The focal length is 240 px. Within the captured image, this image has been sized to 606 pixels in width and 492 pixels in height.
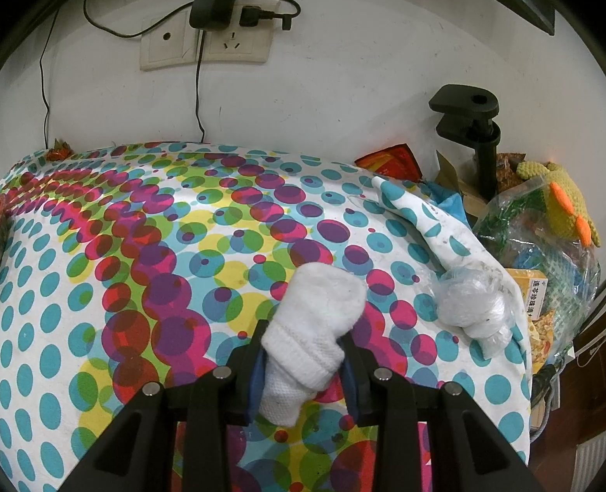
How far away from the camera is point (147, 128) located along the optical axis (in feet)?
0.839

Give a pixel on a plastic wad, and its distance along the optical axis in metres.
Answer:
(472, 306), 0.125 metres

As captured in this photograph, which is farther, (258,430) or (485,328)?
(485,328)

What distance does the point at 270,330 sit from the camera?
92 mm

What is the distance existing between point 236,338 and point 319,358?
0.187ft

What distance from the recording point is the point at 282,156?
0.278 metres

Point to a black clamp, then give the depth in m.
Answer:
(472,124), 0.192 m

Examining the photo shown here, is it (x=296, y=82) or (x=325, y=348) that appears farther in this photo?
(x=296, y=82)

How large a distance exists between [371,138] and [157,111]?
28.7cm

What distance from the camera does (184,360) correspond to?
0.104 m

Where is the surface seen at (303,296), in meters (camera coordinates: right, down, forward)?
(0.000, 0.021, 0.095)

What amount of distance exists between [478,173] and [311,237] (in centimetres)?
27.8

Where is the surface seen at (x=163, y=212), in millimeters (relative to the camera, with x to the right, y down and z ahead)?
(-120, -31, 180)

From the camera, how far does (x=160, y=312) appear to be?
12.0 cm

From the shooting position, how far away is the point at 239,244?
0.169 m

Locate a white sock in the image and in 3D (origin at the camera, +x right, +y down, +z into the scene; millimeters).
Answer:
(320, 303), at (7, 23, 93)

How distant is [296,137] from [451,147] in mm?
214

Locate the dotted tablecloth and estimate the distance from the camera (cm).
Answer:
(149, 249), 15.1 cm

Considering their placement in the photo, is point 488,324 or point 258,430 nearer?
point 258,430

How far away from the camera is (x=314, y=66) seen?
0.700 feet

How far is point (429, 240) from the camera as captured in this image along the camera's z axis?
0.180 m
